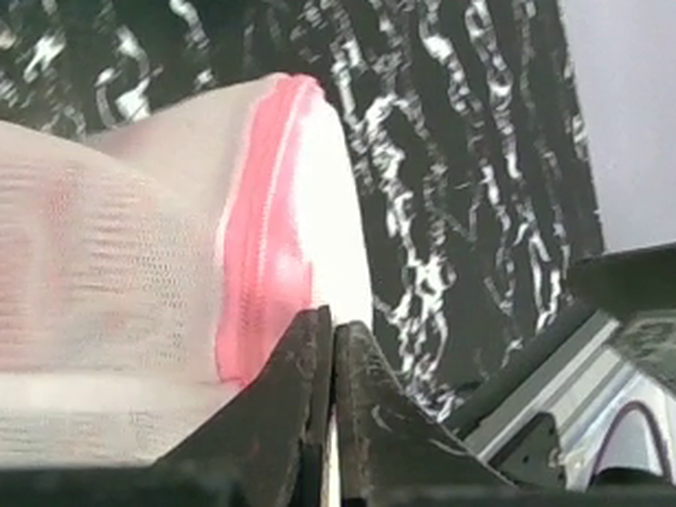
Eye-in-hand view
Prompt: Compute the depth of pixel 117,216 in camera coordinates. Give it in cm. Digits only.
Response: 17

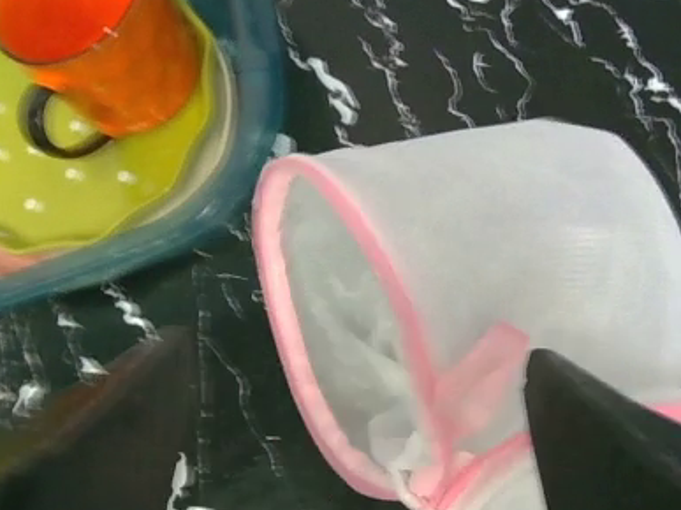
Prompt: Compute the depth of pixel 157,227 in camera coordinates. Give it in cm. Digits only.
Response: 33

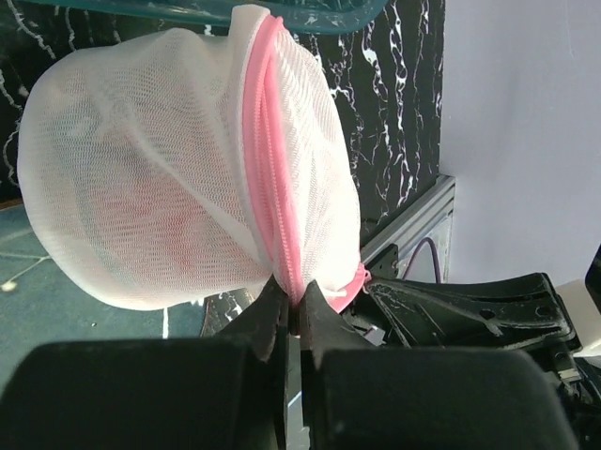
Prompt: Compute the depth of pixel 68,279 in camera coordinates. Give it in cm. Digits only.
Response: 25

